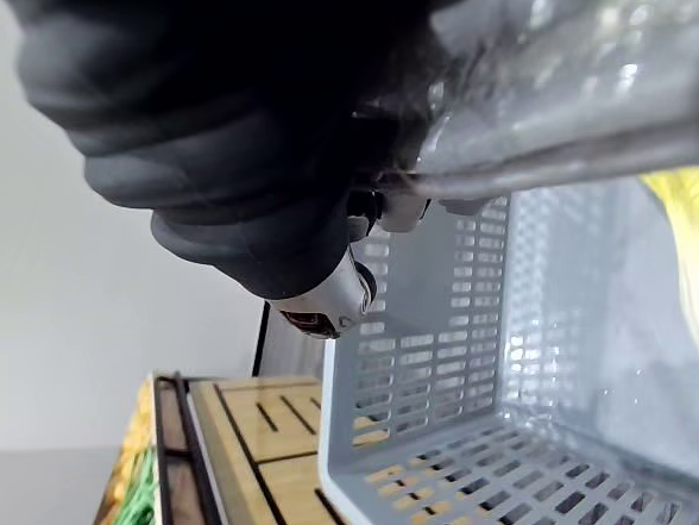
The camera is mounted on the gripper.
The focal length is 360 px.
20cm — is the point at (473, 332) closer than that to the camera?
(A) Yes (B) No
B
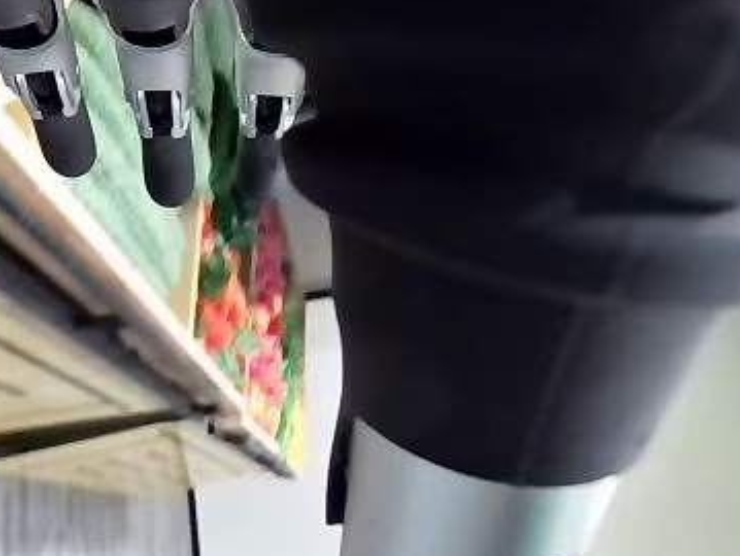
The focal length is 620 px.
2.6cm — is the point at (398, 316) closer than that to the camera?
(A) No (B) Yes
A
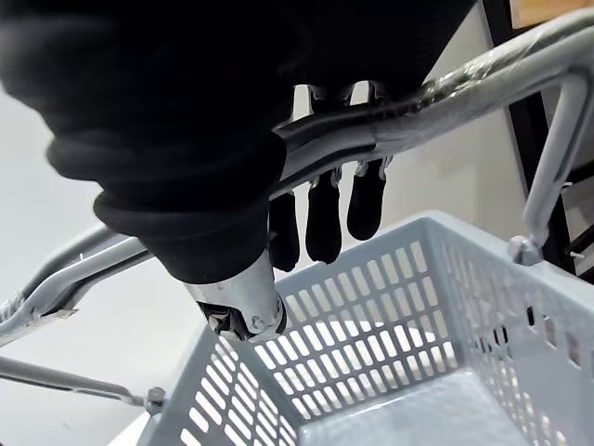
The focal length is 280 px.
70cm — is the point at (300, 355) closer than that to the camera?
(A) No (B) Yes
B
